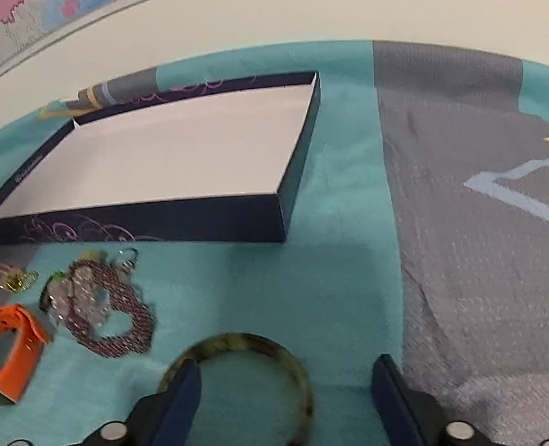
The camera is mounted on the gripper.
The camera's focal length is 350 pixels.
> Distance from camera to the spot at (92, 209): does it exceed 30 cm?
no
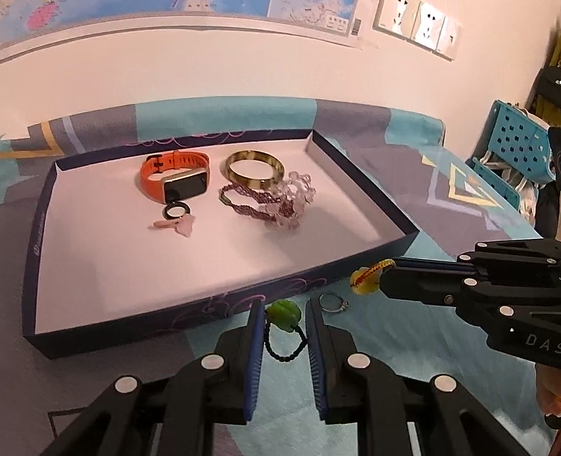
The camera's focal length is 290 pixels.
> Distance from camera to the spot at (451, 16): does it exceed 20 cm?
yes
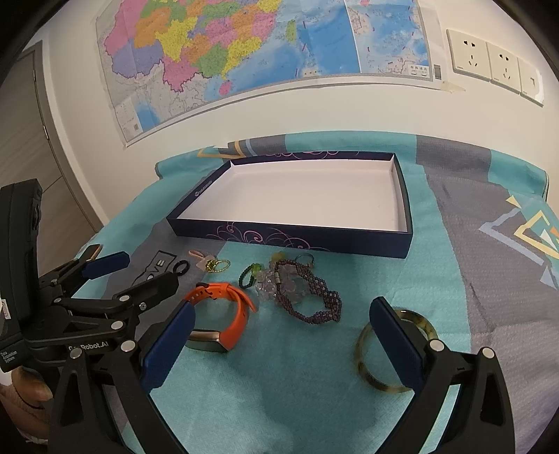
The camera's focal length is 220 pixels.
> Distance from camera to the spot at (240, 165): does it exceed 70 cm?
no
